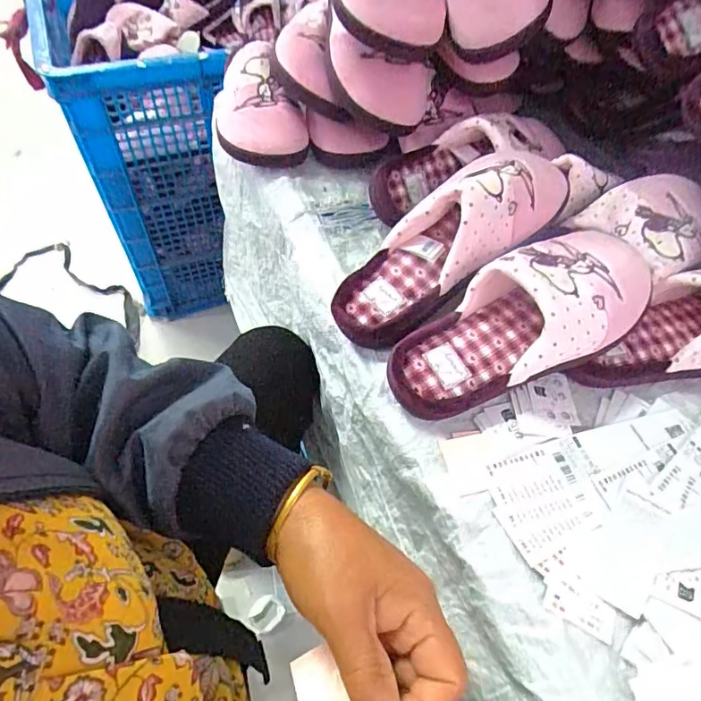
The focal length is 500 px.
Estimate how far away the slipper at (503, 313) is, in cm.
40.4
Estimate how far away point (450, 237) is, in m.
0.401
